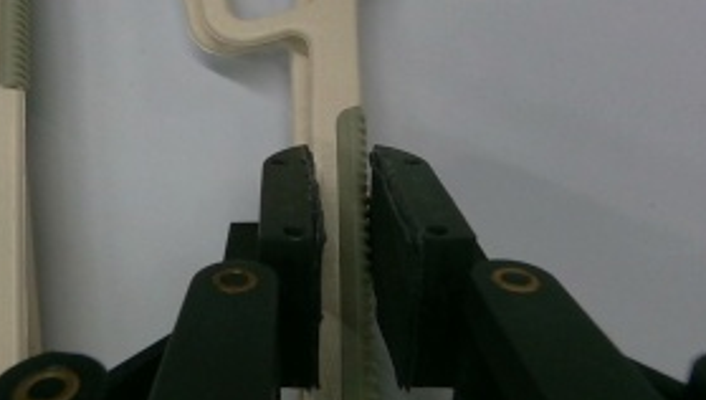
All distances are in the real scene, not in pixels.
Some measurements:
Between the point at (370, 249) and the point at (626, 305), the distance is 57 mm.
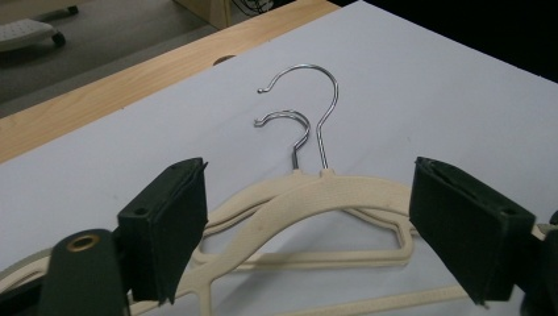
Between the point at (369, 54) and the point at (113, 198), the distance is 324 mm.
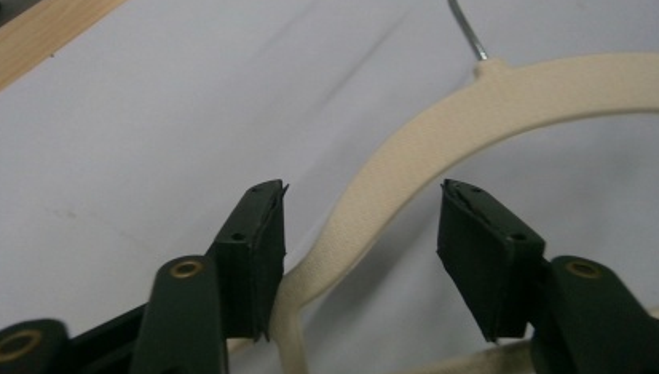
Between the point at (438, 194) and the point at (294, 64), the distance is 97 mm.
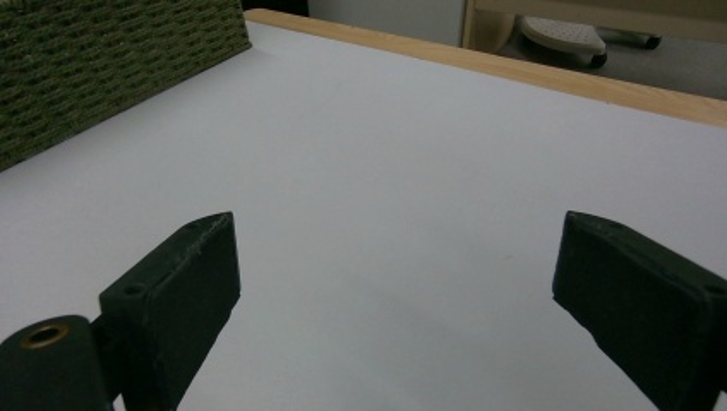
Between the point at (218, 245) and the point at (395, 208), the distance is 195 mm.
